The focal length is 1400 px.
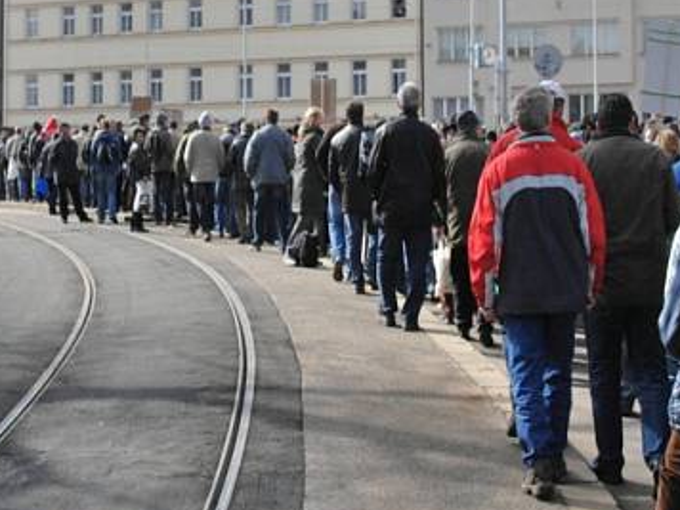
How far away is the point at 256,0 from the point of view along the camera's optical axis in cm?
7111

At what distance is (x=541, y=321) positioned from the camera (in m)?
7.41

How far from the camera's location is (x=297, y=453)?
8.40m

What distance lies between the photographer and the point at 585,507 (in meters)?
7.21

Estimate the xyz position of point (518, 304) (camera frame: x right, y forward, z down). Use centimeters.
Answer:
(94, 735, 26)

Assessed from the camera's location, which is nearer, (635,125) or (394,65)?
(635,125)

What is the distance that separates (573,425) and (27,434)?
3.58 m

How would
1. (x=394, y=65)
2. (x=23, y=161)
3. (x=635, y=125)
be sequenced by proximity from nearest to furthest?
(x=635, y=125) → (x=23, y=161) → (x=394, y=65)

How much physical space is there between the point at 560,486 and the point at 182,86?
67.2 meters

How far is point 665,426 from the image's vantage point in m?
7.22

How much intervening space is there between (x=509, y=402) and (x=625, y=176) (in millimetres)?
2522

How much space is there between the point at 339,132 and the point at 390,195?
259cm

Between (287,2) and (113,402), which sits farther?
(287,2)

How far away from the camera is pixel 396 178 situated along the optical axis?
12493 mm

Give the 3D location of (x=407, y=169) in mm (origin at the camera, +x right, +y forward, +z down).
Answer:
(604, 12487, -765)

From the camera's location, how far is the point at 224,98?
72098mm

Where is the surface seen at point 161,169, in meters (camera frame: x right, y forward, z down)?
(-3.05, 24.73, -1.49)

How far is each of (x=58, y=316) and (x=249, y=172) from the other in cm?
580

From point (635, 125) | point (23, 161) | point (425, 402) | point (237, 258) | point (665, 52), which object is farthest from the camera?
point (23, 161)

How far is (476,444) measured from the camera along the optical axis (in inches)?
342

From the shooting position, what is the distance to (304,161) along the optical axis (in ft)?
55.7

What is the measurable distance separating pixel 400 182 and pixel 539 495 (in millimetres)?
5460

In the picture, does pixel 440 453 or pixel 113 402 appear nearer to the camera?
pixel 440 453
